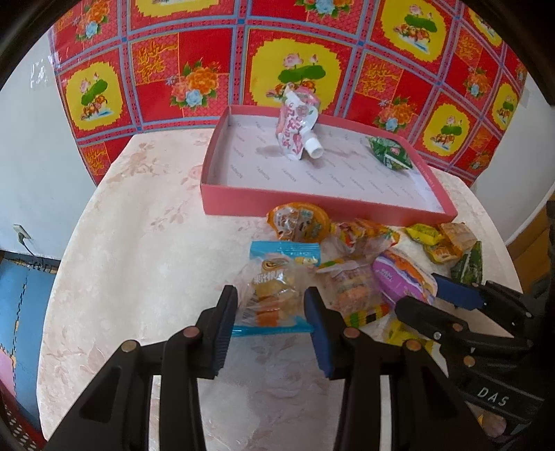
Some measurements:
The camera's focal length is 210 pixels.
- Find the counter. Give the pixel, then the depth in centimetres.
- 114,250, 13.9 cm
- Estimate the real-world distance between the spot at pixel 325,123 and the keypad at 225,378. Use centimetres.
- I can't find the keypad in this picture.
